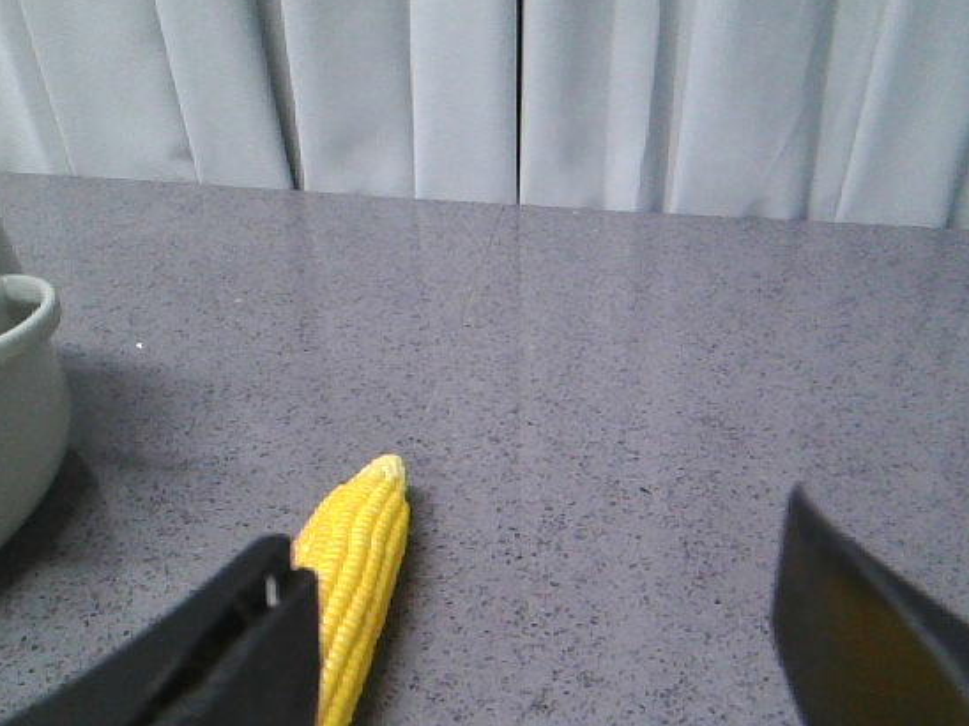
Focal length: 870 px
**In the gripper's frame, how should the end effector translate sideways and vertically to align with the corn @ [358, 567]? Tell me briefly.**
Shift 2.7 inches to the left and 4.9 inches down.

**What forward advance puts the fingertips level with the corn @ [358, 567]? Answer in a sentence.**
The approach-axis offset between the TCP and the corn @ [358, 567] is 7.3 inches.

